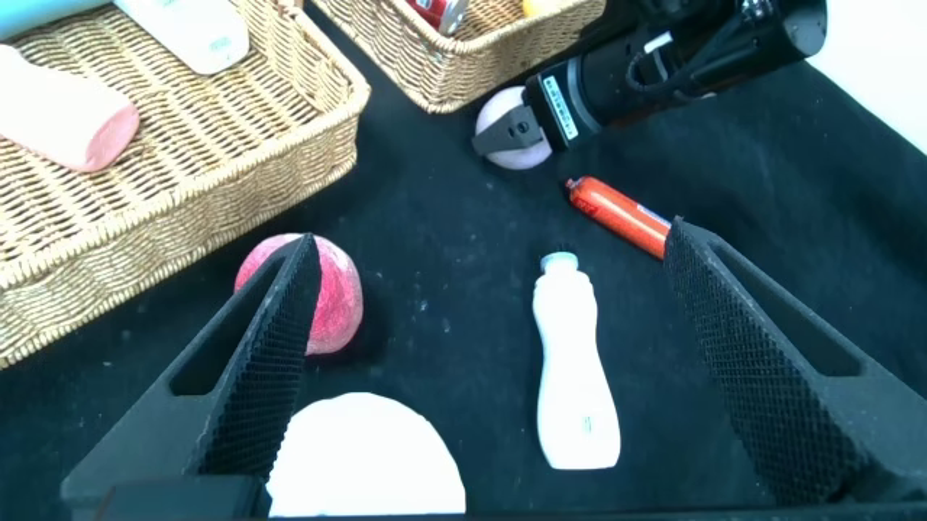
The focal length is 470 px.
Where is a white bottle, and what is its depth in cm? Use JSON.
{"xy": [577, 414], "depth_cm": 26.7}
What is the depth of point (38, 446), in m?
0.223
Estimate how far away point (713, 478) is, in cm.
30.5
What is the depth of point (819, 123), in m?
0.546
